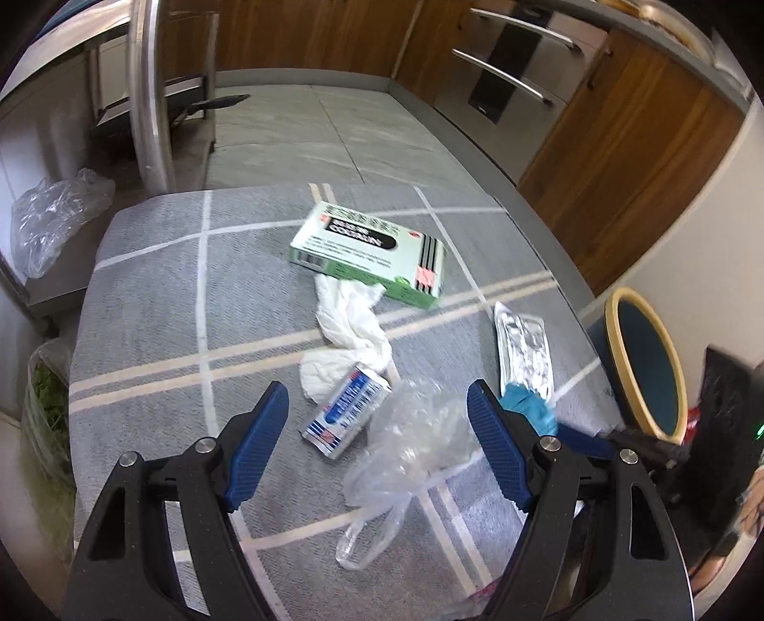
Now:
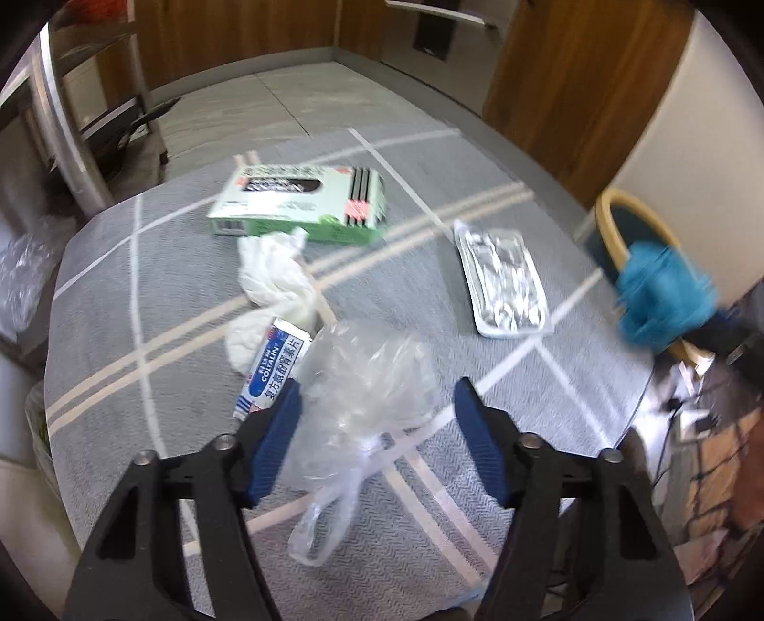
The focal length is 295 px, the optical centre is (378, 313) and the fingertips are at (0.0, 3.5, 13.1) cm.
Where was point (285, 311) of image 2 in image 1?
[363, 357]
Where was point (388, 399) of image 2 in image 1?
[447, 443]
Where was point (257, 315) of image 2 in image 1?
[336, 355]
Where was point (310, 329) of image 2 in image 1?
[380, 375]
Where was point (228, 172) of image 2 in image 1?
[304, 200]
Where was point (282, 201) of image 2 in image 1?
[363, 251]
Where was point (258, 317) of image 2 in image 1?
[337, 356]
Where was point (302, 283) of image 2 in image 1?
[379, 336]
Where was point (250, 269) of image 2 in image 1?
[329, 309]
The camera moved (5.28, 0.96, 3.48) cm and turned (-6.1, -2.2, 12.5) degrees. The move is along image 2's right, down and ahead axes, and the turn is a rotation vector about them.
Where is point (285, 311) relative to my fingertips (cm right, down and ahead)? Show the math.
In image 1: (363, 357)
Lens distortion: small
Corrected for the turn = (363, 357) rotated by (6.1, 2.2, -12.5) degrees = (381, 326)
Shift in x = 381 - 285 = 96 px
Pixels from centre = 381 - 378 = 3 px
Depth = (focal length * move right - pixels from centre * move ahead) / shift = (295 * 5.28 - 3 * 3.48) / 96 = (1557.6 - 10.44) / 96 = 1547.16 / 96 = 16.1 cm
Right of the camera ~ -5.3 cm
Down from the camera ~ -0.1 cm
From the fingertips = (right, down, depth) - fingertips = (-5.3, -0.1, 16.1) - (0.0, 3.5, 13.1) = (-5.3, -3.6, 3.0) cm
Would the fingertips close on that exact spot? no
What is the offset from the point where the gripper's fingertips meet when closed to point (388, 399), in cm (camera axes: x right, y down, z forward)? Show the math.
In image 1: (447, 443)
Lens distortion: too large to triangulate
Estimated depth ~ 12.1 cm
Right of the camera ~ 0.4 cm
Down from the camera ~ 3.7 cm
From the fingertips = (right, down, depth) - fingertips = (0.4, 3.7, 12.1) - (0.0, 3.5, 13.1) = (0.4, 0.2, -1.0) cm
Would the fingertips close on that exact spot? yes
